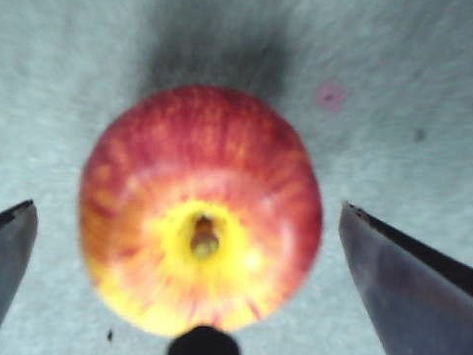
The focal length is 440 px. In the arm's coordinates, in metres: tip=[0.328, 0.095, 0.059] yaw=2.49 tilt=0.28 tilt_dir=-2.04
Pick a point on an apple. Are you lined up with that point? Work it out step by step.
Apple: at (200, 207)
Going straight down, the gripper lands at: (197, 213)
Offset right in the image ≈ 0.002 m
Offset up in the image ≈ 0.008 m
Image right, in the arm's axes = (cos(yaw), sin(yaw)) = (cos(2.49), sin(2.49)) = (-0.795, 0.606)
Image up, in the arm's axes = (-sin(yaw), cos(yaw)) = (-0.606, -0.795)
Move = offset right × image right + offset up × image up = 0.002 × (-0.795, 0.606) + 0.008 × (-0.606, -0.795) = (-0.006, -0.005) m
New position = tip + move = (0.328, 0.095) + (-0.006, -0.005) = (0.322, 0.090) m
Distance to move = √((-0.006)² + (-0.005)²) = 0.008 m
Lined up (within 0.02 m)? 0.008 < 0.02, so yes
